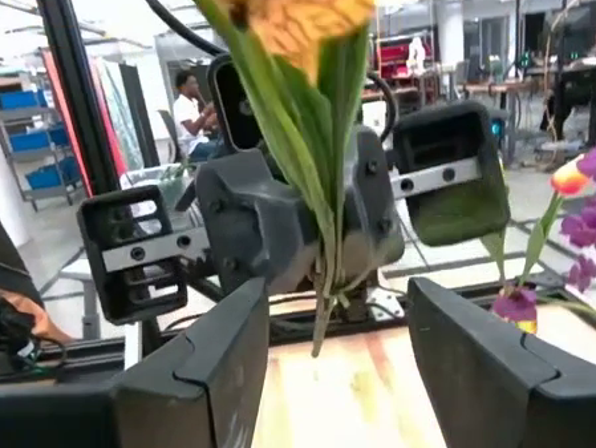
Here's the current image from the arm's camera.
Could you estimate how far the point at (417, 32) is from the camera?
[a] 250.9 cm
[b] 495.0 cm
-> b
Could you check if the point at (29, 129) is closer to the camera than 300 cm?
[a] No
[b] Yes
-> a
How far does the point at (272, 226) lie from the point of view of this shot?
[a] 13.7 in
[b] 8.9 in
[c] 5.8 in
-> c
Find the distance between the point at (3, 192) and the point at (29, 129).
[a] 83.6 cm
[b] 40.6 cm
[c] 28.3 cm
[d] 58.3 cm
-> a
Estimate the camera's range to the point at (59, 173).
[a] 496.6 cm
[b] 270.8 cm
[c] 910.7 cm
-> a
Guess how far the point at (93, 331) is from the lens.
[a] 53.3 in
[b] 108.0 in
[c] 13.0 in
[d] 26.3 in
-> a
